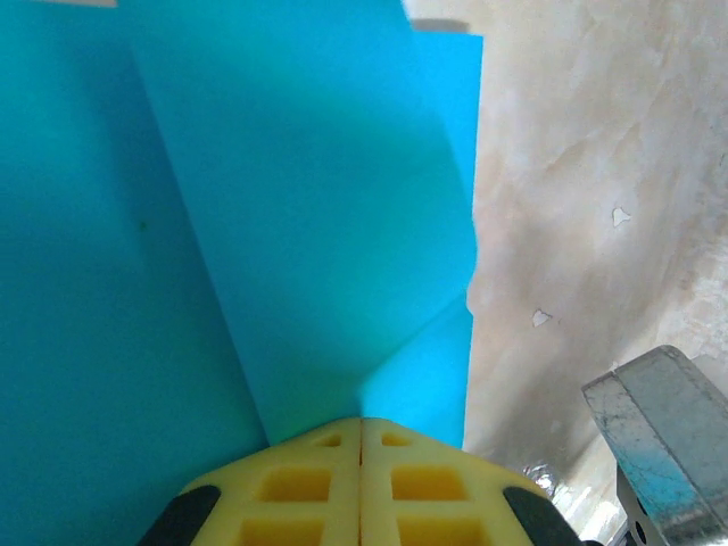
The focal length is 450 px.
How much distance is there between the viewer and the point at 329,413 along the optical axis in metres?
0.084

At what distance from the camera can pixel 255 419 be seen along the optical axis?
0.242 feet

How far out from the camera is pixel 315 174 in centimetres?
6.9

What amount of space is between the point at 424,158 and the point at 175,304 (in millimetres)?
50

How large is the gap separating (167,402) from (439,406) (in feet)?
0.216

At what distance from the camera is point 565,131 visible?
11.8 centimetres

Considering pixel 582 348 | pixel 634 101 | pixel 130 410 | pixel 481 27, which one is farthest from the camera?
pixel 582 348

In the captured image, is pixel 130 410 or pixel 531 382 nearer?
pixel 130 410

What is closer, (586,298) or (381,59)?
(381,59)

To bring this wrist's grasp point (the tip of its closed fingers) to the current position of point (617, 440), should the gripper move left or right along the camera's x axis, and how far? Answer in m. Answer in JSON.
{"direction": "right", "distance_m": 0.053}

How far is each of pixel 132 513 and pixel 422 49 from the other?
8.8cm

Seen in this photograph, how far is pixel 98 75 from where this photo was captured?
0.050 metres

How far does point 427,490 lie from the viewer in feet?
0.240

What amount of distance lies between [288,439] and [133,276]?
0.132 feet

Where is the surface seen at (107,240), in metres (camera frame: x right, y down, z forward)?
(-0.031, -0.004, 0.055)

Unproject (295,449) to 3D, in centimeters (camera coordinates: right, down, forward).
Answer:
(-1.0, 2.9, 7.6)

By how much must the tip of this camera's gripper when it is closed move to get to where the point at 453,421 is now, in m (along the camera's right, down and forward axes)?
(0.024, 0.003, 0.021)

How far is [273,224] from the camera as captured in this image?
0.066 m

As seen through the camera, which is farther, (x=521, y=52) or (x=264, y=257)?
(x=521, y=52)

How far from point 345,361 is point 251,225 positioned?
32mm

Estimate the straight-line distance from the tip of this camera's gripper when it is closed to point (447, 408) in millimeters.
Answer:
28

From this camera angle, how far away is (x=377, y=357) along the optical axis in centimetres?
8.8

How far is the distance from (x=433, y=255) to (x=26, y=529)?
3.01 inches

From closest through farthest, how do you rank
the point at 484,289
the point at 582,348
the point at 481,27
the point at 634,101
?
the point at 481,27 → the point at 484,289 → the point at 634,101 → the point at 582,348

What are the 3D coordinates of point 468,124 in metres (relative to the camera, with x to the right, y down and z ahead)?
(0.023, -0.031, 0.090)

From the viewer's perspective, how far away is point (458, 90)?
0.085 metres

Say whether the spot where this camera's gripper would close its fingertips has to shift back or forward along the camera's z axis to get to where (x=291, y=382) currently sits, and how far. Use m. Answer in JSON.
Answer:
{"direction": "back", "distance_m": 0.018}
